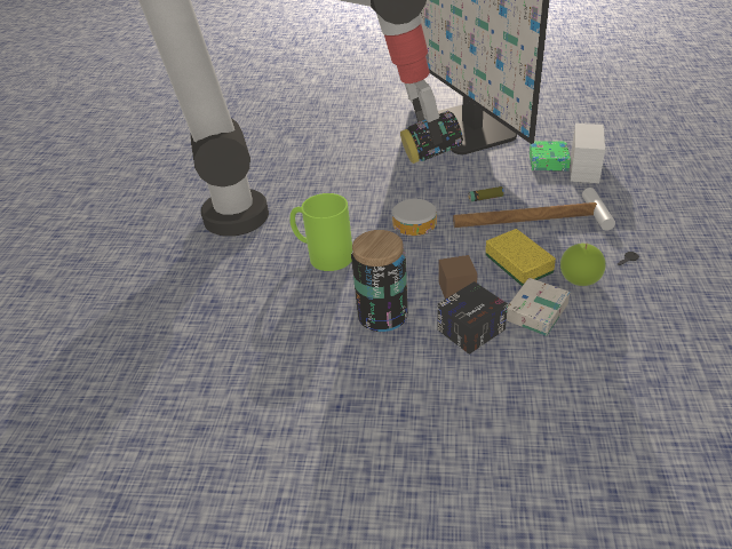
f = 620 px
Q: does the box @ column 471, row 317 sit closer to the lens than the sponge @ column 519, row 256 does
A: Yes.
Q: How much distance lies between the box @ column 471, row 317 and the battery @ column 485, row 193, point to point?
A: Approx. 41 cm.
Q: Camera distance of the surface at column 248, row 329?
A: Approx. 100 cm.
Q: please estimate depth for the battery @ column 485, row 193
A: Approx. 123 cm.
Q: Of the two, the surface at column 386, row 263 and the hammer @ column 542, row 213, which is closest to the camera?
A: The surface at column 386, row 263.
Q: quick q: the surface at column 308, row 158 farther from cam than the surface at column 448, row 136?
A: Yes.
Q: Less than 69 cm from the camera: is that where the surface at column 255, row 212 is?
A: No.
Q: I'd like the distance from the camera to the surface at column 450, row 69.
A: Approx. 147 cm.
